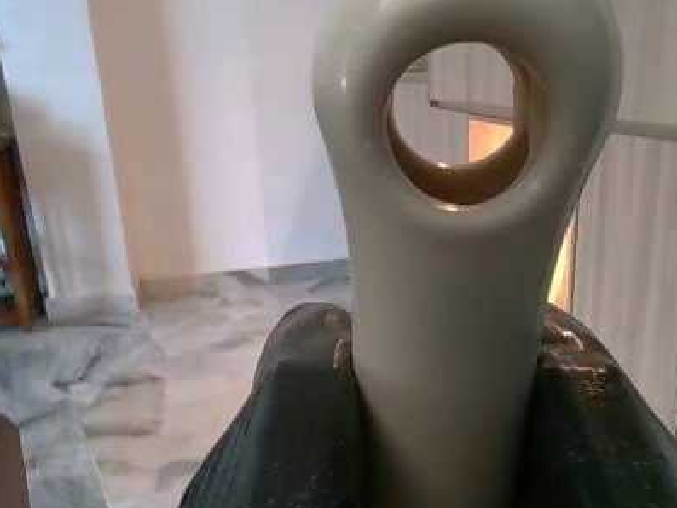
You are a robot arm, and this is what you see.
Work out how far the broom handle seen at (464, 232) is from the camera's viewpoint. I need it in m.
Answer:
Around 0.062m.
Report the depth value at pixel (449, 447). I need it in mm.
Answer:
About 71mm from the camera.
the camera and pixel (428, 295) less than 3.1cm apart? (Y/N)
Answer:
N.
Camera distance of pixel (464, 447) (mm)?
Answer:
Its depth is about 71mm.
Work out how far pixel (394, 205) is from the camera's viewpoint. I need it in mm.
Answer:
63mm, roughly.
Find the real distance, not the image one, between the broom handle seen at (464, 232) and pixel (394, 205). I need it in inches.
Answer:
My estimate is 0.3in.
